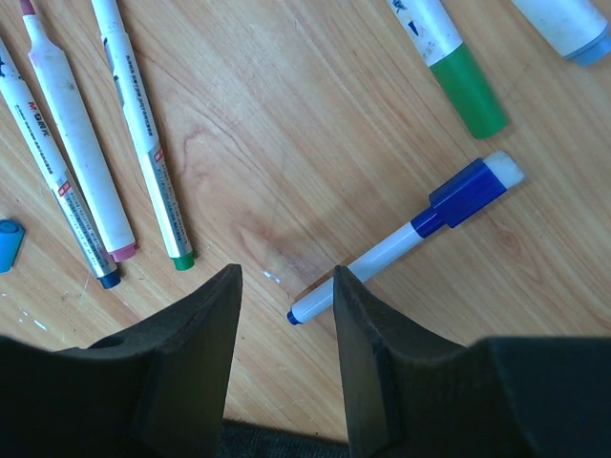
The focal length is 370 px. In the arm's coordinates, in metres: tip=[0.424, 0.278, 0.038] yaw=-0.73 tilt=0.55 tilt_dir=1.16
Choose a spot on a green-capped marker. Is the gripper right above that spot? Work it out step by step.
Green-capped marker: at (425, 19)
Where the gripper would land: (295, 256)
Gap right in the picture ≈ 0.044 m
Gap up in the picture ≈ 0.090 m
Picture right, in the arm's axes = (cos(yaw), sin(yaw)) = (cos(-0.73), sin(-0.73)) = (0.745, -0.667)
Picture up, in the arm's axes = (-sin(yaw), cos(yaw)) = (0.667, 0.745)
Move = gap right · picture right + gap up · picture up = 0.044 · (0.745, -0.667) + 0.090 · (0.667, 0.745) = (0.093, 0.038) m
New position = tip + move = (0.424, 0.278) + (0.093, 0.038) = (0.517, 0.316) m
Distance to move = √(0.093² + 0.038²) = 0.100 m
Lined up (within 0.02 m)? 0.100 ≥ 0.02, so no
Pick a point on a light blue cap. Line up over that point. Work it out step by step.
Light blue cap: at (586, 56)
Where the gripper would land: (295, 256)
Gap right in the picture ≈ 0.092 m
Gap up in the picture ≈ 0.080 m
Picture right, in the arm's axes = (cos(yaw), sin(yaw)) = (cos(-0.73), sin(-0.73)) = (0.745, -0.667)
Picture up, in the arm's axes = (-sin(yaw), cos(yaw)) = (0.667, 0.745)
Move = gap right · picture right + gap up · picture up = 0.092 · (0.745, -0.667) + 0.080 · (0.667, 0.745) = (0.122, -0.002) m
New position = tip + move = (0.424, 0.278) + (0.122, -0.002) = (0.546, 0.276) m
Distance to move = √(0.122² + (-0.002)²) = 0.122 m
Already lined up (within 0.02 m)? 0.122 ≥ 0.02, so no
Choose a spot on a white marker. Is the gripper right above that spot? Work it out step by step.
White marker: at (50, 62)
Where the gripper would land: (295, 256)
Gap right in the picture ≈ -0.098 m
Gap up in the picture ≈ 0.081 m
Picture right, in the arm's axes = (cos(yaw), sin(yaw)) = (cos(-0.73), sin(-0.73)) = (0.745, -0.667)
Picture up, in the arm's axes = (-sin(yaw), cos(yaw)) = (0.667, 0.745)
Move = gap right · picture right + gap up · picture up = -0.098 · (0.745, -0.667) + 0.081 · (0.667, 0.745) = (-0.019, 0.126) m
New position = tip + move = (0.424, 0.278) + (-0.019, 0.126) = (0.405, 0.404) m
Distance to move = √((-0.019)² + 0.126²) = 0.127 m
Lined up (within 0.02 m)? 0.127 ≥ 0.02, so no
